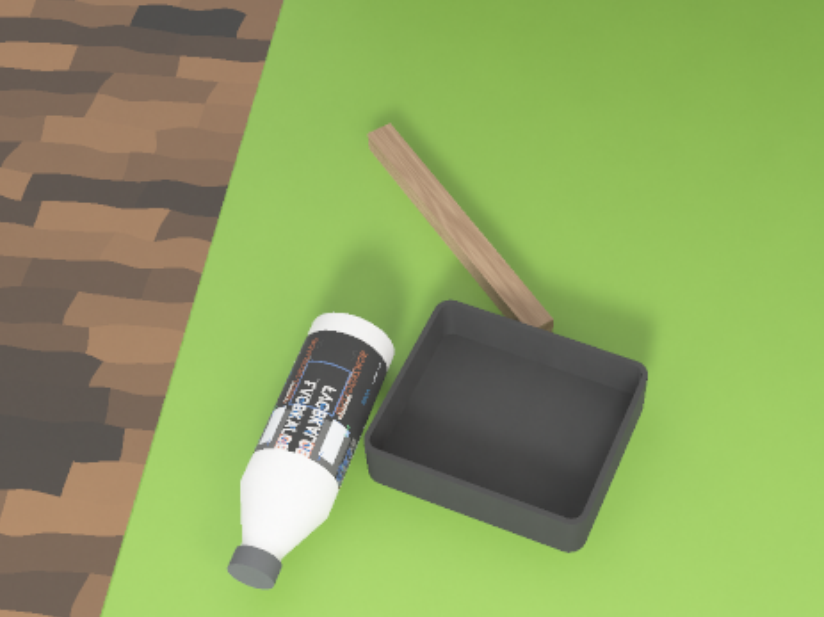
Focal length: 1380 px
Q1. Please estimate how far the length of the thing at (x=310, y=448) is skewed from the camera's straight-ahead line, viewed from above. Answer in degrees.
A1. 23

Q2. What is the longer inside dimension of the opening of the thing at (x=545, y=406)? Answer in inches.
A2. 5.6

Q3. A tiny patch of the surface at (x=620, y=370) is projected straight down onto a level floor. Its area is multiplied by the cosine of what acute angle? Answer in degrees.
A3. 89

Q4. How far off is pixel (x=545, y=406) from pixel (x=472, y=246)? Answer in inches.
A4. 5.4

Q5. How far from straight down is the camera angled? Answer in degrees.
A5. 37

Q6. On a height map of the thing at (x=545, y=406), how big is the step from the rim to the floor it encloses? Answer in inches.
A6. 1.3

